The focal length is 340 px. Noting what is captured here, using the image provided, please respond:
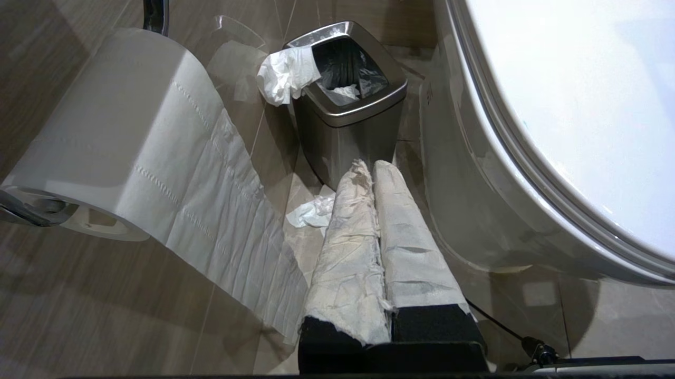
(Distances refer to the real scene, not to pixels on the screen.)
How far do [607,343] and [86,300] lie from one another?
82.9 centimetres

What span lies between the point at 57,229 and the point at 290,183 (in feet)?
2.098

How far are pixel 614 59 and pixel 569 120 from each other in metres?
0.113

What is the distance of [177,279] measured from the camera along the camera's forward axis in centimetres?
36.3

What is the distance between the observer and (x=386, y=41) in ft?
3.508

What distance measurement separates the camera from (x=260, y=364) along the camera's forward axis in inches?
25.96

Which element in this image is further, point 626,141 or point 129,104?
point 626,141

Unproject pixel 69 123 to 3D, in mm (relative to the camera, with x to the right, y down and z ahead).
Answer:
(-123, -33, 153)

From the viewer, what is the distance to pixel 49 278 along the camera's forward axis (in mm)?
216

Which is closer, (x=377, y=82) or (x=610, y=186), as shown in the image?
(x=610, y=186)

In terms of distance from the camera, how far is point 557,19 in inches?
16.43

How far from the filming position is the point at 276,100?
592 mm

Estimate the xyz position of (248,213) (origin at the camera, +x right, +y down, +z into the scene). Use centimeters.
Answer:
(-7.9, 1.6, 29.8)

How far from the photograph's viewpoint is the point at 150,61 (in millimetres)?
178

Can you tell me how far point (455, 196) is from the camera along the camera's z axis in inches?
26.43

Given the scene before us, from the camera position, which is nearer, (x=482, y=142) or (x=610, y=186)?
(x=610, y=186)

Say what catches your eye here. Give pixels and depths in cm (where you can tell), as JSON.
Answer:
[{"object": "toilet paper roll", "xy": [105, 137], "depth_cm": 15.6}, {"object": "steel waste bin", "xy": [347, 95]}]

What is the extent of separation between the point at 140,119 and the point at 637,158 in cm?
42.3
